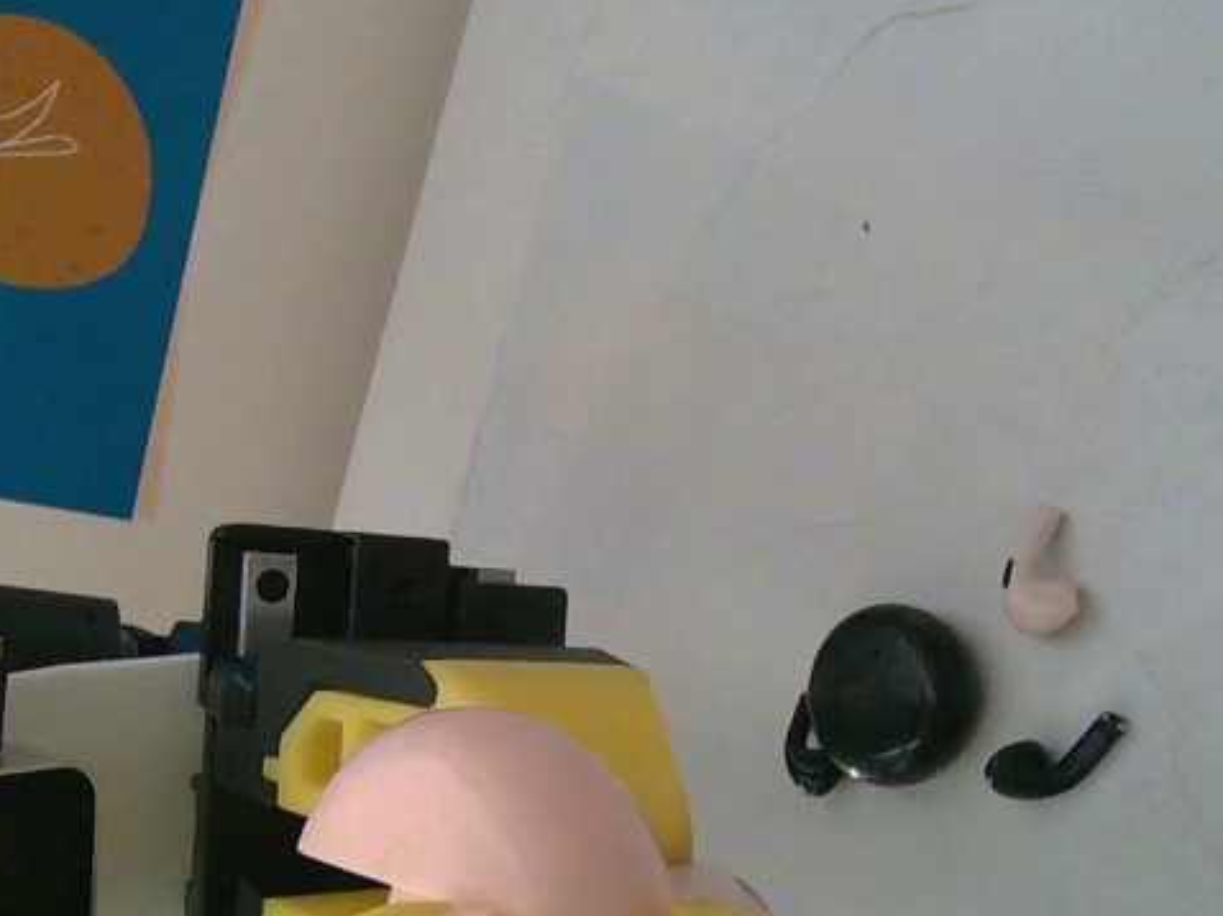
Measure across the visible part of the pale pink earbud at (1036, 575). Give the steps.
Physical span ≈ 2.6 cm
Opposite edges: (1028, 531), (1048, 634)
Span in the image = √((1048 − 1028)² + (634 − 531)²) = 105 px
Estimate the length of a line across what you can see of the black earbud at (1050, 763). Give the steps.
Physical span ≈ 2.9 cm
Opposite edges: (988, 784), (1114, 743)
Span in the image = √((1114 − 988)² + (784 − 743)²) = 133 px
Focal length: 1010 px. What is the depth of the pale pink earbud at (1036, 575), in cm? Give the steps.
Depth = focal length × physical span ÷ span in the image = 1010 × 2.6 ÷ 105 = 25.0 cm
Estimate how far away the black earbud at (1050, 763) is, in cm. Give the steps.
Depth = focal length × physical span ÷ span in the image = 1010 × 2.9 ÷ 133 = 22.0 cm
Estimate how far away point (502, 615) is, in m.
0.197
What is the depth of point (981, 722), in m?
0.257
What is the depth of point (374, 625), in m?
0.187
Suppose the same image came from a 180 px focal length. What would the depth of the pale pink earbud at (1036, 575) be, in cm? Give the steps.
Depth = focal length × physical span ÷ span in the image = 180 × 2.6 ÷ 105 = 4.5 cm
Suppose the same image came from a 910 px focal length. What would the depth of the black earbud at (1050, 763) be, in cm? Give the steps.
Depth = focal length × physical span ÷ span in the image = 910 × 2.9 ÷ 133 = 19.8 cm
